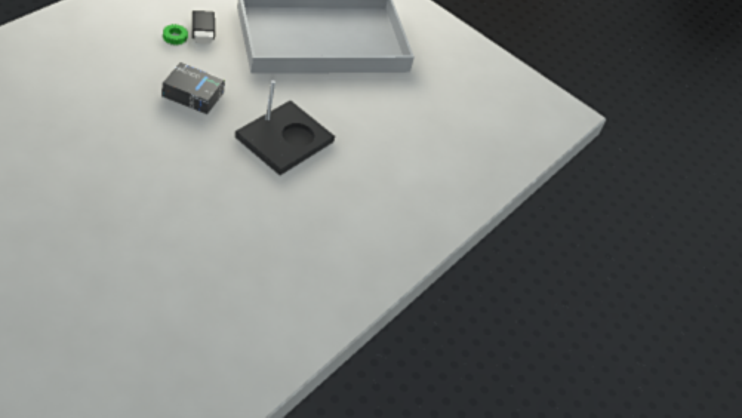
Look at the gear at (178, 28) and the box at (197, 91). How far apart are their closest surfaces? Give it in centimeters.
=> 5.2
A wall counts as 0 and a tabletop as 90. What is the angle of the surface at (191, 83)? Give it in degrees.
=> 89
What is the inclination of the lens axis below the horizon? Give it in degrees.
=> 48
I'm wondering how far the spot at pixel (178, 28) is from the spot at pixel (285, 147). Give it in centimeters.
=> 22.0
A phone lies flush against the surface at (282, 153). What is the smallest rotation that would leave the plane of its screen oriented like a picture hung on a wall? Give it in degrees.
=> 90
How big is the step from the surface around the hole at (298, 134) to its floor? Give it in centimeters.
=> 0.7
